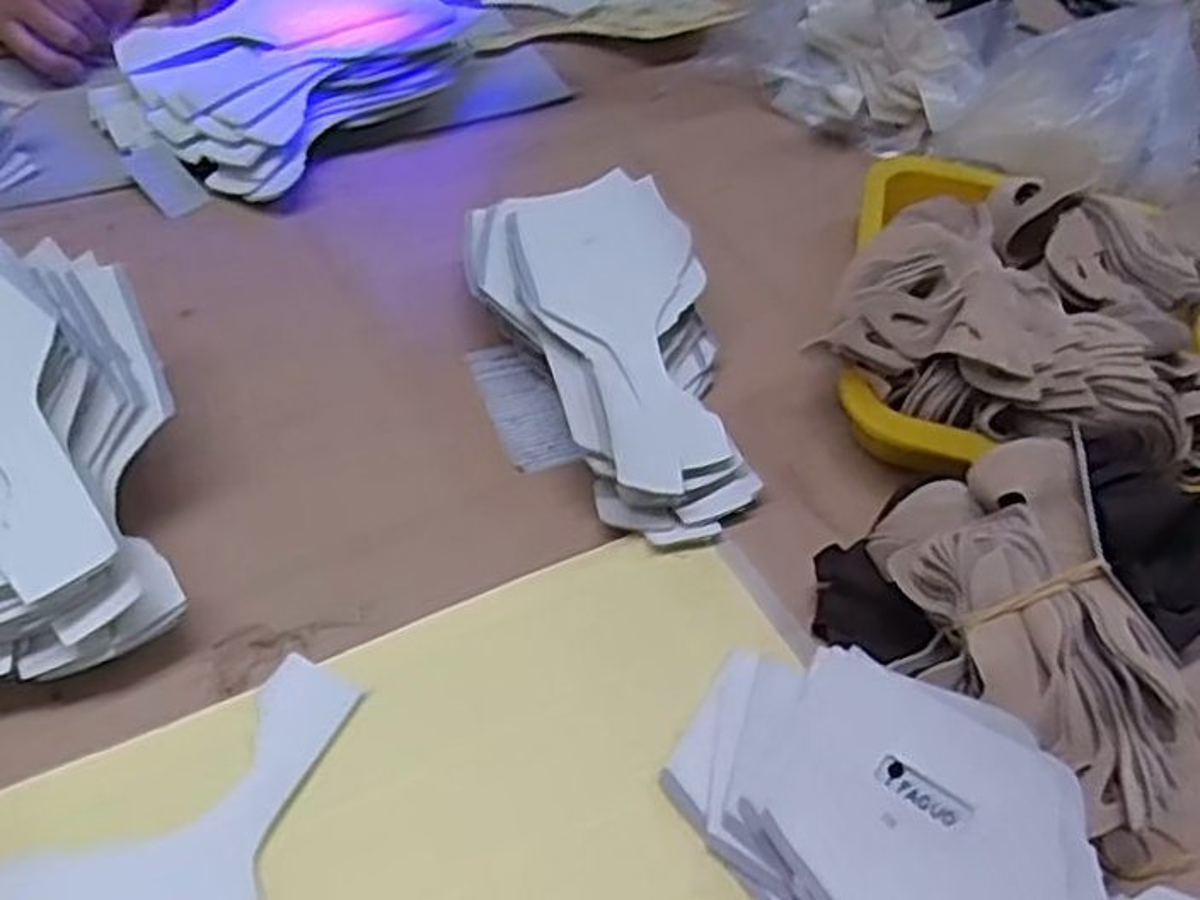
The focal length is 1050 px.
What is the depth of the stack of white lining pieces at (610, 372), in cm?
53.2
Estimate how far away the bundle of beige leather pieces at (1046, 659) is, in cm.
40.6
